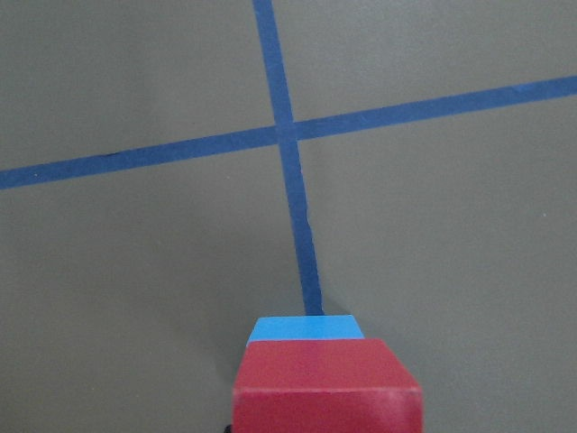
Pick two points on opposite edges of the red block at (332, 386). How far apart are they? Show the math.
Real size ≈ 5.4 cm
Edge pixels: (234, 386), (418, 386)
Size in pixels = 418 − 234 = 184 px
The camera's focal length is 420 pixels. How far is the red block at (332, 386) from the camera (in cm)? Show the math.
Distance = focal length × real size ÷ size in pixels = 420 × 5.4 ÷ 184 = 12.3 cm
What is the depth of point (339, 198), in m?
0.222
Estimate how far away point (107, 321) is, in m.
0.225
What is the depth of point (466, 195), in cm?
22.0
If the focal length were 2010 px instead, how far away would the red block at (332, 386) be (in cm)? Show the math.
Distance = focal length × real size ÷ size in pixels = 2010 × 5.4 ÷ 184 = 59.0 cm
